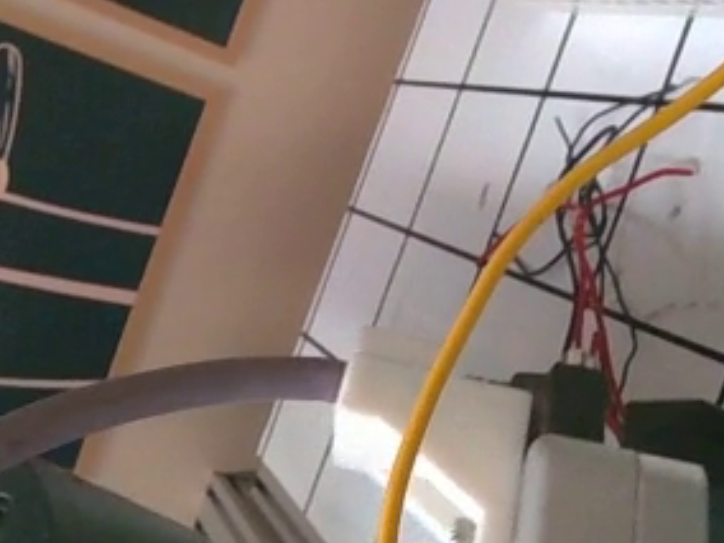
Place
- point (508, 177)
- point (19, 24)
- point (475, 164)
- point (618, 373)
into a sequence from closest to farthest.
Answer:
point (618, 373) → point (508, 177) → point (475, 164) → point (19, 24)

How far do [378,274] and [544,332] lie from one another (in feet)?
0.66

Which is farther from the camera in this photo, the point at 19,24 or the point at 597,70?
the point at 19,24

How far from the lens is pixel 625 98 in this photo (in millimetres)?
491

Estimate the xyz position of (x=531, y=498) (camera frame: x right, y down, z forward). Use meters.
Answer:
(0.023, 0.031, 0.140)

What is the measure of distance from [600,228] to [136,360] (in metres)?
0.44

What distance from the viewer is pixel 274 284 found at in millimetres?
822

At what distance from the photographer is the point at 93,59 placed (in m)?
0.74

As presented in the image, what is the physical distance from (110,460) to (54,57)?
1.032 feet

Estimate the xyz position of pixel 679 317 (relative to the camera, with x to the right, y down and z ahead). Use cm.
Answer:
(13.1, 1.9, 41.7)

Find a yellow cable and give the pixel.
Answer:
(648, 131)

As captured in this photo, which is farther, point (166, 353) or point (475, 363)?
point (166, 353)

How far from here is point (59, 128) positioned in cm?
74.0

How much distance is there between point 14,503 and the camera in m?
0.17

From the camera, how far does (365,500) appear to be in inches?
23.77

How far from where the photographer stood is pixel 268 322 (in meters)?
0.83

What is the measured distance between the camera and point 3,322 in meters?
0.75

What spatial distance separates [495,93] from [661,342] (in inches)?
9.33
